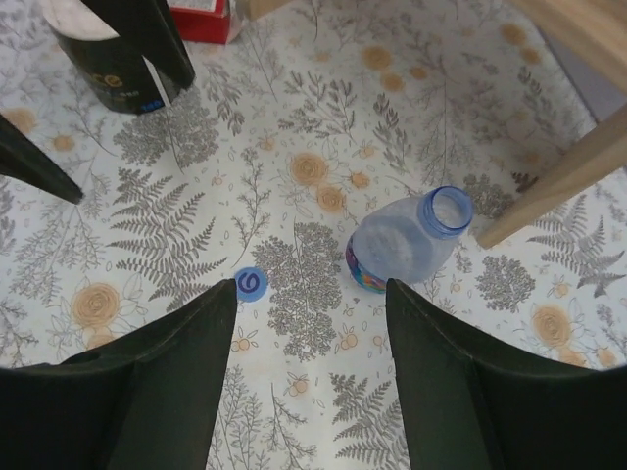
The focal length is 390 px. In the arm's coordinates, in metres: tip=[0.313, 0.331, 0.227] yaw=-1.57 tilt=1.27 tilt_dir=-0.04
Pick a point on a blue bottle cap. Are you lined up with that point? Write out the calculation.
Blue bottle cap: at (251, 279)
Spot straight below the gripper: (286, 351)
Error right in the picture ≈ -0.035 m
Error up in the picture ≈ 0.061 m
Picture right, in the arm's axes = (cos(yaw), sin(yaw)) = (cos(-1.57), sin(-1.57)) = (0.001, -1.000)
Picture up, in the arm's axes = (-sin(yaw), cos(yaw)) = (1.000, 0.001)
Move = error right × picture right + error up × picture up = -0.035 × (0.001, -1.000) + 0.061 × (1.000, 0.001) = (0.061, 0.035) m
Target = tip + move = (0.313, 0.331) + (0.061, 0.035) = (0.374, 0.366) m
Length of the move = √(0.061² + 0.035²) = 0.070 m
Lined up (within 0.02 m)? 0.070 ≥ 0.02, so no
